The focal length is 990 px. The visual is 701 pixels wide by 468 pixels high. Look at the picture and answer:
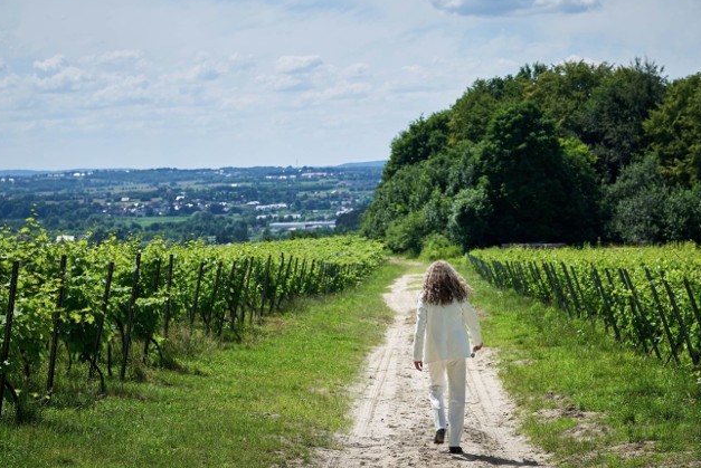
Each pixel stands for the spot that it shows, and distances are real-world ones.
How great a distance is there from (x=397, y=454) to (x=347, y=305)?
22813mm

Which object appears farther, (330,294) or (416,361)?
(330,294)

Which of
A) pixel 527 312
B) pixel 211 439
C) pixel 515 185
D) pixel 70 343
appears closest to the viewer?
pixel 211 439

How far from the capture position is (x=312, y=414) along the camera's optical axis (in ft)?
45.4

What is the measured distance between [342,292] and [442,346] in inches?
1205

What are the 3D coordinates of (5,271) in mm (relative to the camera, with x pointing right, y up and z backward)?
(-4385, -483, -12547)

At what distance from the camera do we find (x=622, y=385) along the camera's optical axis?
14.9 m

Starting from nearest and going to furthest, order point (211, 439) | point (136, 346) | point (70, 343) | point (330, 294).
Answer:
point (211, 439) < point (70, 343) < point (136, 346) < point (330, 294)

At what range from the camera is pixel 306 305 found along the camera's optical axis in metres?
32.3

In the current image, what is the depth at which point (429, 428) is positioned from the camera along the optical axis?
13279 millimetres

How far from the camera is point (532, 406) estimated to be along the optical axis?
14717mm

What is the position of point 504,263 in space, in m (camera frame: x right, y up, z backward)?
(6.49, -1.22, -41.39)

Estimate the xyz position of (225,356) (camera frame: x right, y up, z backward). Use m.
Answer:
(-2.40, -2.36, -18.92)

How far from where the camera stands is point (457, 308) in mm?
12038

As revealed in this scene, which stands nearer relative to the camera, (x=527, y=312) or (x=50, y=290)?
(x=50, y=290)

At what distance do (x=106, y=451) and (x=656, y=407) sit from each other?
23.3ft

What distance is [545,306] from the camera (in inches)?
1184

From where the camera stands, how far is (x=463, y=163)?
77.2 meters

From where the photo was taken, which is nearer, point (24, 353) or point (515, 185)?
point (24, 353)

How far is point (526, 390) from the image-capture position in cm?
1604

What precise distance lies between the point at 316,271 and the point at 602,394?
25.6 m

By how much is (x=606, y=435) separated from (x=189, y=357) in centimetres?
869

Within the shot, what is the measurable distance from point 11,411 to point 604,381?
29.5 feet
